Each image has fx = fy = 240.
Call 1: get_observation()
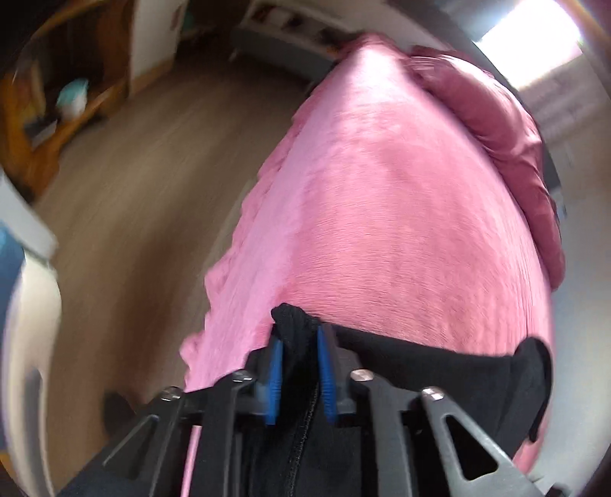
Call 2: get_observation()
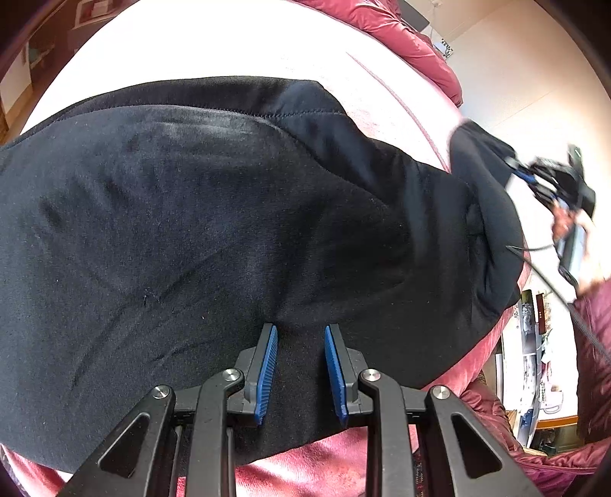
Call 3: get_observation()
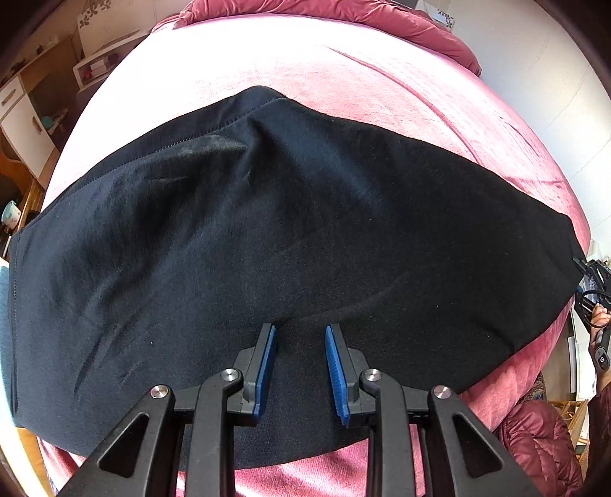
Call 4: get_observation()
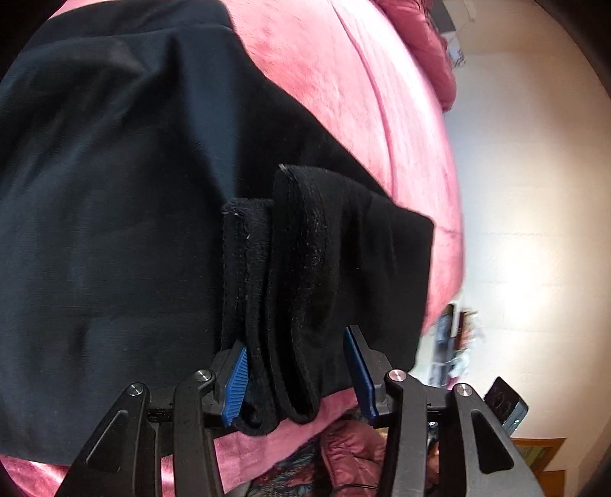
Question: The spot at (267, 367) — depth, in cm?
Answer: 11.3 centimeters

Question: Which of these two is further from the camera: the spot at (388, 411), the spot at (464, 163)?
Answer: the spot at (464, 163)

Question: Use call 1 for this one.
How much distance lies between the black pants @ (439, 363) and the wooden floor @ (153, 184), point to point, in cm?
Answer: 76.4 centimeters

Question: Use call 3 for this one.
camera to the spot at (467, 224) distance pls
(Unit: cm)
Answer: 16.6 centimeters

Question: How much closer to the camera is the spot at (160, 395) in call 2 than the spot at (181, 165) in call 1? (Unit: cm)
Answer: 55.8 centimeters

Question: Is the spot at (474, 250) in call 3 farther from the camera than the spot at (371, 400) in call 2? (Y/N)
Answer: Y

